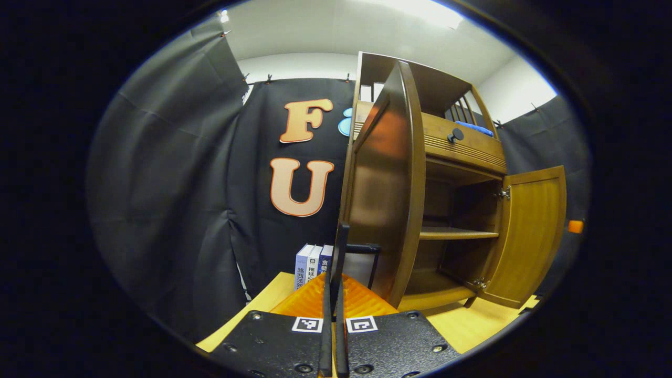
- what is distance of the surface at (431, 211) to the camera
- 24.8 inches
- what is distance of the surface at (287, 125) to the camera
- 29.1 inches
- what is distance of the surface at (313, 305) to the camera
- 3.2 inches
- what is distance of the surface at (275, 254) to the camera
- 29.5 inches
